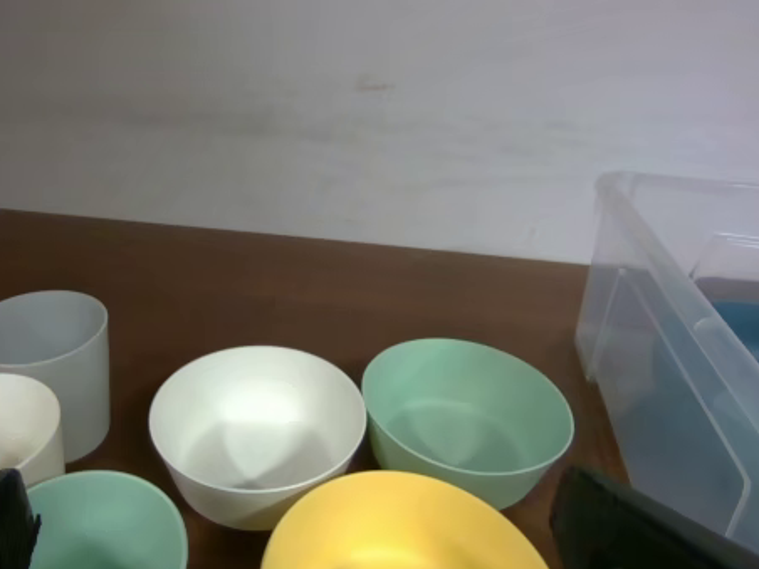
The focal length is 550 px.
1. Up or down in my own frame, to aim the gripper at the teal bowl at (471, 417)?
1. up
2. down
2.
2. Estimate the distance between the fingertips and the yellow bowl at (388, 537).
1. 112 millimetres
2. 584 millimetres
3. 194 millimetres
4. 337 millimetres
3.
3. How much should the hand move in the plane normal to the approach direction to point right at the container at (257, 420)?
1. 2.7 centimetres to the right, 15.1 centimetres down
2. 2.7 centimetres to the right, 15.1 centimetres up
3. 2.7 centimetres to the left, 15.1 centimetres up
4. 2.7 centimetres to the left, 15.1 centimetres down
4.
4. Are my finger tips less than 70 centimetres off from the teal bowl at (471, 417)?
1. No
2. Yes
2.
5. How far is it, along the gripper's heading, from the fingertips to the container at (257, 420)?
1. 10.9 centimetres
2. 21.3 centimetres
2.
